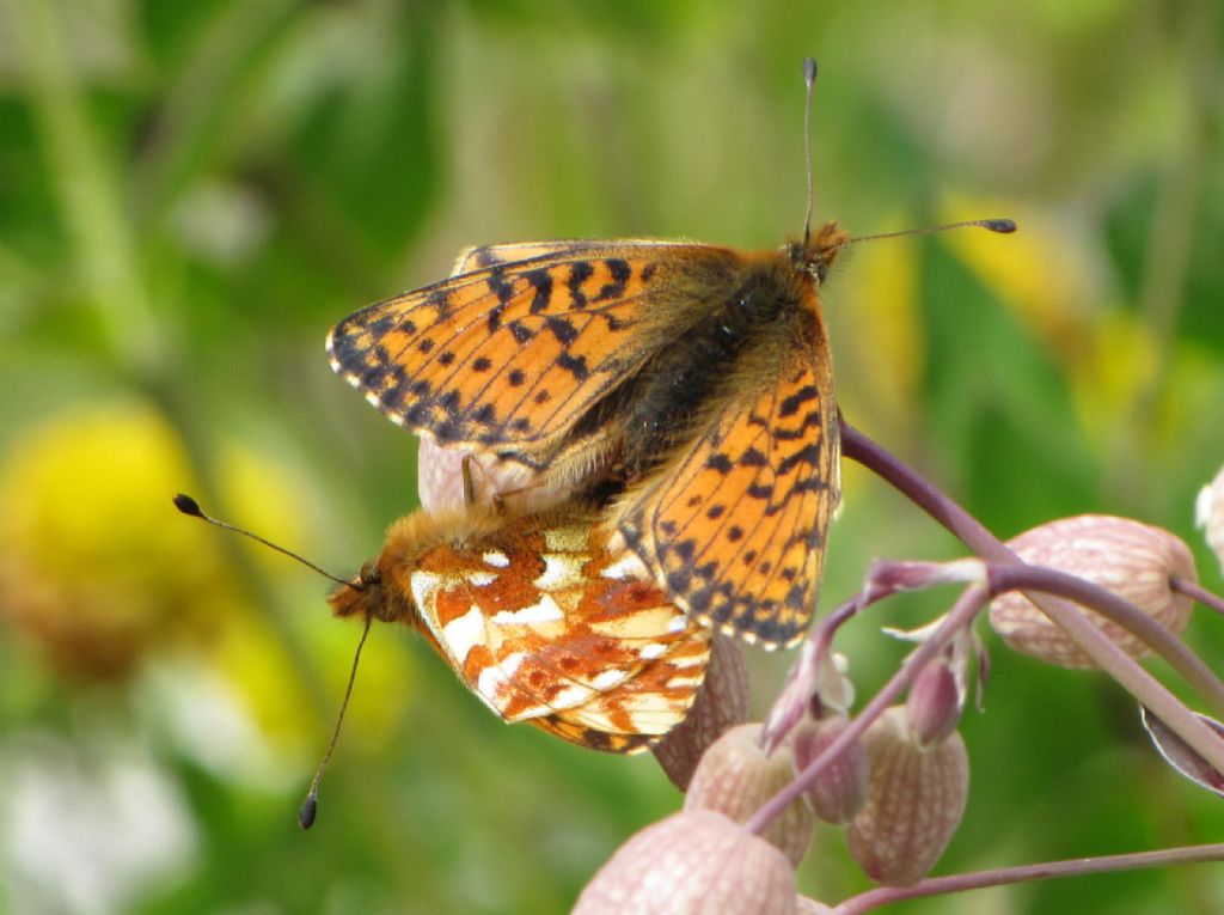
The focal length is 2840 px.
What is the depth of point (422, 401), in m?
0.12
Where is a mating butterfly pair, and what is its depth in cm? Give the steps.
Pixel: (625, 419)
Edges: (522, 717), (684, 246)
Apparent span = √((684 − 522)² + (717 − 246)²) = 498 px
Physical span ≈ 2.1 cm
Depth = focal length × physical span ÷ apparent span = 2840 × 2.1 ÷ 498 = 12.0 cm
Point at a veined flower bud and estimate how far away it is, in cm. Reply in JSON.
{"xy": [1103, 566], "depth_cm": 12.0}
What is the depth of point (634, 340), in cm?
13.2
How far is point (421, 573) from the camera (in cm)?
11.9
